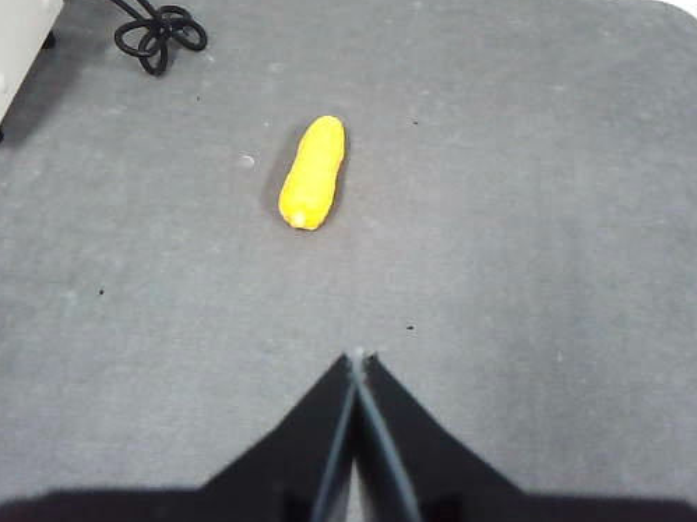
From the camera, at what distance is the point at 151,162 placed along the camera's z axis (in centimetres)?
58.2

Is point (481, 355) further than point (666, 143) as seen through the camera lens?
No

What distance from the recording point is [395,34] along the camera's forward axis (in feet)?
2.386

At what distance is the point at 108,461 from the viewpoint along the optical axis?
430 mm

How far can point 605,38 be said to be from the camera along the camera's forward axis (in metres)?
0.762

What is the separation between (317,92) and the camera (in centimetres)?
65.7

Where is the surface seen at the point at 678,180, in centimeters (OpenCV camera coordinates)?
(33.2, -8.1, 62.9)

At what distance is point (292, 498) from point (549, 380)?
46.4 cm

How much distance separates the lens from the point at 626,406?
0.486 meters

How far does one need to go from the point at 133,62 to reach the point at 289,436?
646 mm

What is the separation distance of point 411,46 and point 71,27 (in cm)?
36.9

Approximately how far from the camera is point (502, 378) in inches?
19.33

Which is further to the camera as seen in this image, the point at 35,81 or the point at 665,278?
the point at 35,81

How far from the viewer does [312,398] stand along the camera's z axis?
0.107 metres

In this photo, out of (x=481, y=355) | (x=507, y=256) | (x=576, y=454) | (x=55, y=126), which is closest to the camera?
(x=576, y=454)

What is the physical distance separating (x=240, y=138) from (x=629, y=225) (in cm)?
37.9

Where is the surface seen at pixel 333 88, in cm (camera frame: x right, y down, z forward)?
(-1.6, -18.3, 66.3)

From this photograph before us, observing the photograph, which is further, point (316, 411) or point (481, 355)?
point (481, 355)

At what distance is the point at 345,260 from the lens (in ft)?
1.775

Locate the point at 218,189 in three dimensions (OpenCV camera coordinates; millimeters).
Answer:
(-118, -65, 572)

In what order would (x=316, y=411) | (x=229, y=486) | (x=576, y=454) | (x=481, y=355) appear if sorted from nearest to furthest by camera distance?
(x=229, y=486) → (x=316, y=411) → (x=576, y=454) → (x=481, y=355)

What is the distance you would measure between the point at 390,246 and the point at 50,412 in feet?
0.953

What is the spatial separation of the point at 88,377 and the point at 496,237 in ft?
1.165
